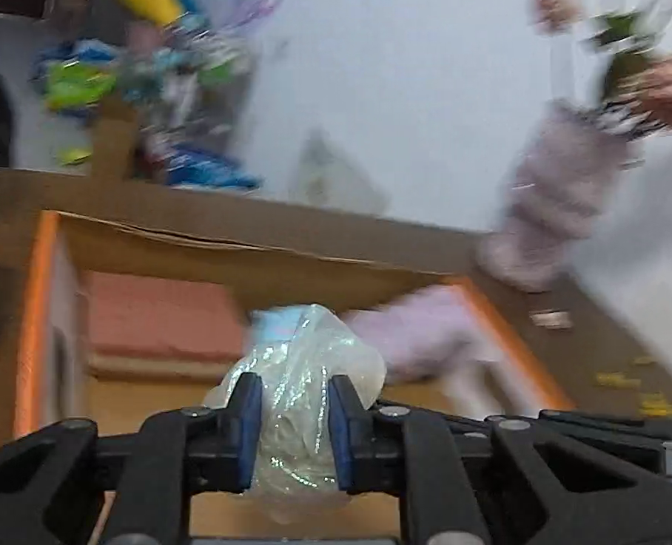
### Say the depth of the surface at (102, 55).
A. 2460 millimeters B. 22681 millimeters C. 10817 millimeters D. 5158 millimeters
A

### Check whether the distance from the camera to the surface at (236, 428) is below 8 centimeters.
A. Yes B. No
B

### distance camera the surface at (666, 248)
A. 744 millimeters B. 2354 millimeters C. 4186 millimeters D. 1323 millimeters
A

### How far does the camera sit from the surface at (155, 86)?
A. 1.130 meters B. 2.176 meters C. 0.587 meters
B

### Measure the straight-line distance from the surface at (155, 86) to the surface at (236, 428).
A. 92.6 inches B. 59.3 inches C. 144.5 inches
A

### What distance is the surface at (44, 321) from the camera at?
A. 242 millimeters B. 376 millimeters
A

